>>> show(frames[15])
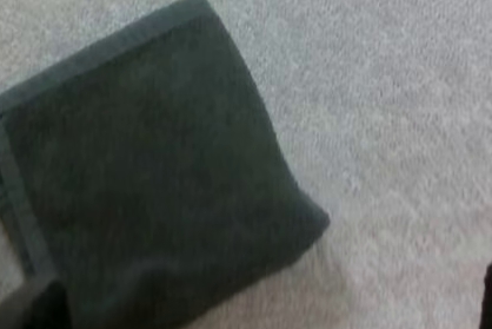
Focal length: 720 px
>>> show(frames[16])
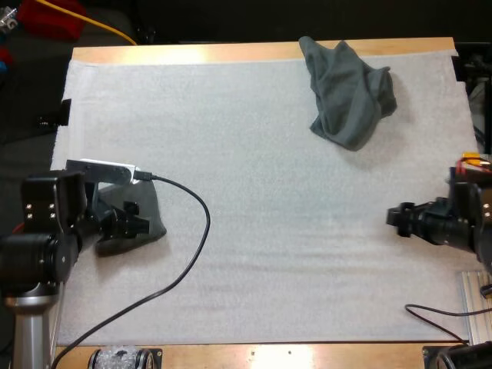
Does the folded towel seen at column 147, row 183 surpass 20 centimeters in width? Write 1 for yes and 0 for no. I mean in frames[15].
0
